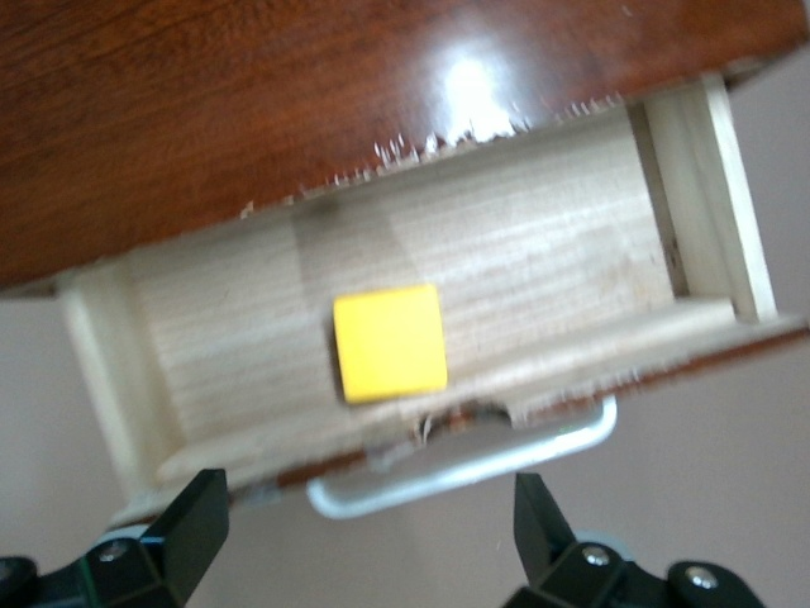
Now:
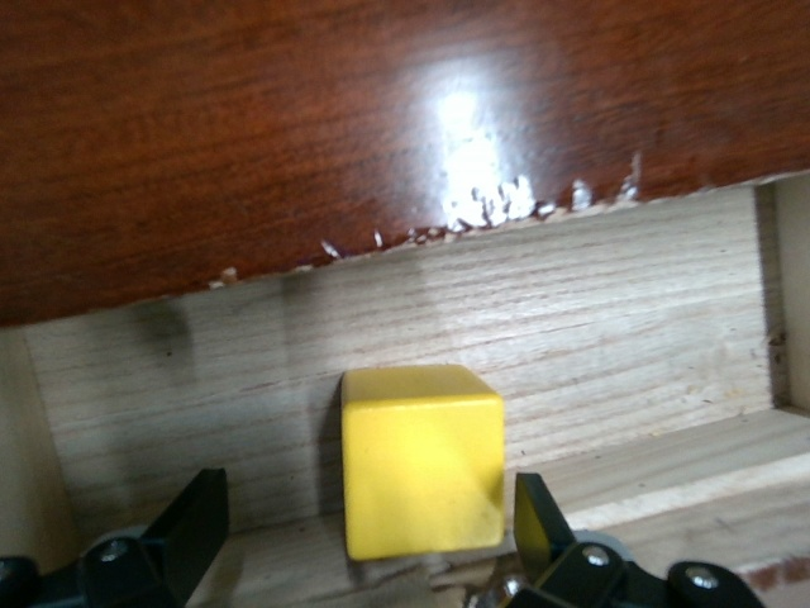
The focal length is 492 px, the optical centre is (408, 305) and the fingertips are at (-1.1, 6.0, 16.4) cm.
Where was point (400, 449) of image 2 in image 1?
[371, 327]
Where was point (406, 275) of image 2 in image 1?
[379, 224]
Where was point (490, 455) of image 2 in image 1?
[432, 328]
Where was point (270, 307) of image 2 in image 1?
[289, 256]
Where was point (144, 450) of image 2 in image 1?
[216, 360]
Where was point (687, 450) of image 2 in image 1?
[599, 329]
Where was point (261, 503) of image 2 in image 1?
[295, 391]
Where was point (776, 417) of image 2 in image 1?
[677, 304]
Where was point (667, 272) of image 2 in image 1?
[573, 202]
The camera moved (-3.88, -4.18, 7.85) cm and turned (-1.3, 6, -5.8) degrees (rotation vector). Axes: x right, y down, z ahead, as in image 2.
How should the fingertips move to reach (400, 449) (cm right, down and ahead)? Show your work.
Match in image 1: (371, 327)
Lens distortion: small
Corrected for the turn = (371, 327) rotated by (1.3, -6, 5.8) degrees = (317, 310)
Shift in y = 310 - 449 = -139 px
Pixels from centre = 310 - 305 = 5 px
Depth = (focal length * move down - pixels from centre * move ahead) / shift = (492 * (-4.18) - 5 * 7.85) / (-139) = (-2056.56 - 39.25) / (-139) = -2095.81 / (-139) = 15.1 cm
Right of the camera = (x - centre x) * depth / focal length = (400 - 408) * 15.1 / 492 = -0.2 cm
Down from the camera = (y - centre y) * depth / focal length = (449 - 305) * 15.1 / 492 = 4.4 cm
From the fingertips = (right, down, depth) - fingertips = (-0.2, 4.4, 15.1) - (-1.1, 6.0, 16.4) = (0.9, -1.6, -1.3) cm
Would closing now pinch that exact spot? maybe
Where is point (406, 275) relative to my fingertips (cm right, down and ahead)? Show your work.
Match in image 1: (379, 224)
Lens distortion: small
Corrected for the turn = (379, 224) rotated by (1.3, -6, 5.8) degrees = (336, 206)
Shift in x = 336 - 406 = -70 px
Pixels from centre = 336 - 408 = -72 px
Depth = (focal length * move right - pixels from centre * move ahead) / shift = (492 * (-3.88) - (-72) * 7.85) / (-70) = (-1908.96 - (-565.2)) / (-70) = -1343.76 / (-70) = 19.2 cm
Right of the camera = (x - centre x) * depth / focal length = (406 - 408) * 19.2 / 492 = -0.1 cm
Down from the camera = (y - centre y) * depth / focal length = (275 - 305) * 19.2 / 492 = -1.2 cm
From the fingertips = (right, down, depth) - fingertips = (-0.1, -1.2, 19.2) - (-1.1, 6.0, 16.4) = (1.0, -7.2, 2.8) cm
Would closing now pinch that exact spot? no
